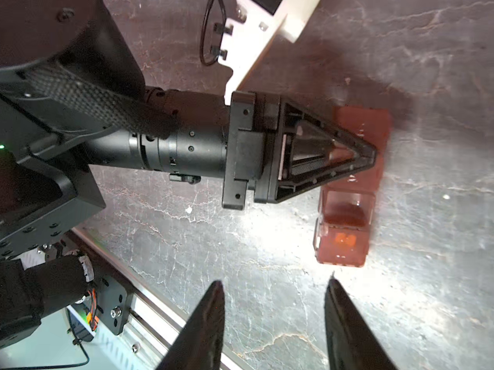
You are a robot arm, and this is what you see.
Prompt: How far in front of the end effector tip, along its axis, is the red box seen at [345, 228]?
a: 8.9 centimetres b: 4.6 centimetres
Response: a

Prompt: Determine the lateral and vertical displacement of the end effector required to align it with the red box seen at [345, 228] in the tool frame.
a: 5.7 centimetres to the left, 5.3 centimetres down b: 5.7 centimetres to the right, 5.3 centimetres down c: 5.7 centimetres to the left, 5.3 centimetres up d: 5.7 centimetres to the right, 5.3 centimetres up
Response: b

